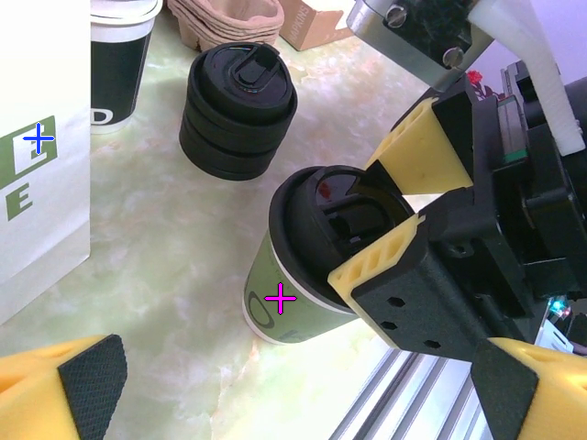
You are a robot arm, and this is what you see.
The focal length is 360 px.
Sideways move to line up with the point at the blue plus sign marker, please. 98 mm to the left
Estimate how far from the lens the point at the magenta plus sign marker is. 196 mm
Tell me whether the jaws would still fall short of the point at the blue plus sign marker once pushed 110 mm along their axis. no
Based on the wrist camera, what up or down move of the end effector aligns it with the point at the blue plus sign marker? 34 mm up
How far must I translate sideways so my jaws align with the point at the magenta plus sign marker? 9 mm to the left
